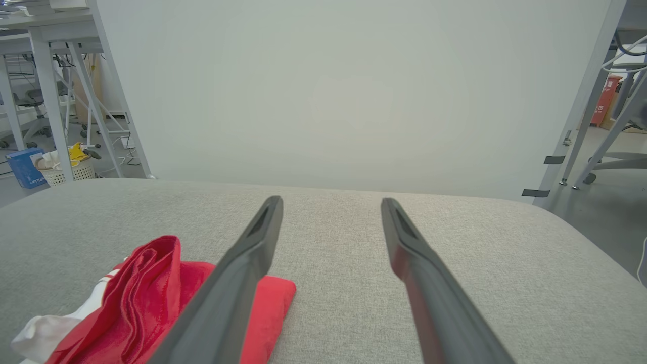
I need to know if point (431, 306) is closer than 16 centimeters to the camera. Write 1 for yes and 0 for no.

1

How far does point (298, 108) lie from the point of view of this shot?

Seen from the camera, point (298, 108) lies at a depth of 65.3 centimeters.

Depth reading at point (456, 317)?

The picture puts point (456, 317) at a depth of 6.0 centimeters.

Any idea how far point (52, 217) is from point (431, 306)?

From point (52, 217) to point (431, 306) it is 59.1 centimeters.

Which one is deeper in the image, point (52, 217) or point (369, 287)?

When point (369, 287) and point (52, 217) are compared by camera distance, the farther is point (52, 217).

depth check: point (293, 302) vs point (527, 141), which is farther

Comparing how far point (293, 302) and point (527, 141) are from the camera, the farther is point (527, 141).

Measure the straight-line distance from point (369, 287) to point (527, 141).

The distance from point (369, 287) to point (527, 141) is 58.2 centimeters.

